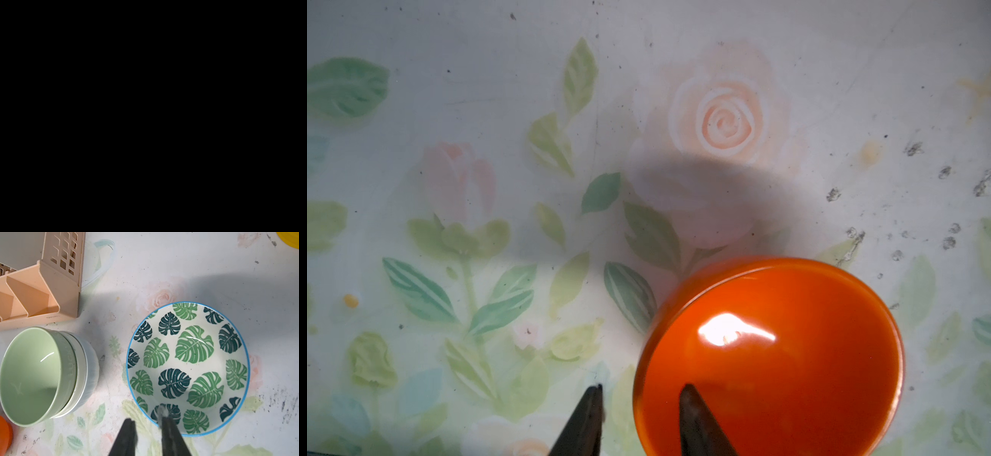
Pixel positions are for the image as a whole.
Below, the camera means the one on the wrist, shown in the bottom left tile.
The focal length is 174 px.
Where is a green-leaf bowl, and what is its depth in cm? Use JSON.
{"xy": [188, 366], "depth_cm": 22.3}
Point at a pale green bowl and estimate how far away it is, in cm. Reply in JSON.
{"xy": [30, 374], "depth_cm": 26.6}
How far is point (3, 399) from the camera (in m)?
0.232
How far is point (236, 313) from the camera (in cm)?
25.0
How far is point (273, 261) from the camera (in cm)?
24.5
